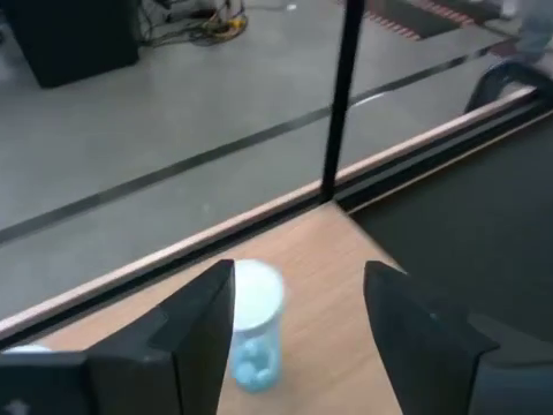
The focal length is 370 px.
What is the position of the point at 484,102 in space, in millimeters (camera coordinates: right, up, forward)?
(225, 114, 409)

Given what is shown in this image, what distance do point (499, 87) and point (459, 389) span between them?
0.424 m

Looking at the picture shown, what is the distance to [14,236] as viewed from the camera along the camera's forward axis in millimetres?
1355

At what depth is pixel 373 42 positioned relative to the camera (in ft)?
7.900

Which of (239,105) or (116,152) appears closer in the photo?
(116,152)

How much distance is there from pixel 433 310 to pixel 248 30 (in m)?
2.839

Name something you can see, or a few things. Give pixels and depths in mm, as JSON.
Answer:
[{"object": "pale blue bottle", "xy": [255, 323], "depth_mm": 116}, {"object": "black upright post", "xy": [345, 92], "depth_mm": 183}]

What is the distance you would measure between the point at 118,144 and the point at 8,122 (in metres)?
0.662

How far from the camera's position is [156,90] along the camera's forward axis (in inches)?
81.45

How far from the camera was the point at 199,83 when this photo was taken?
2.113 m

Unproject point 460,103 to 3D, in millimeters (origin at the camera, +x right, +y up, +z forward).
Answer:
(936, 532, 1921)

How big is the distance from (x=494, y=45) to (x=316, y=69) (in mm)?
1181

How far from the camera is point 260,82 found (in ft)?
6.923

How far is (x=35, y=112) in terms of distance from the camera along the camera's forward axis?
1.932m

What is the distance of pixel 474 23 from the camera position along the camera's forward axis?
259.2cm

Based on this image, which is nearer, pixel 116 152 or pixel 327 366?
pixel 327 366

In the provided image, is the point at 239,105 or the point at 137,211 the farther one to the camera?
the point at 239,105

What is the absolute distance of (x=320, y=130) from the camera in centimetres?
178.4
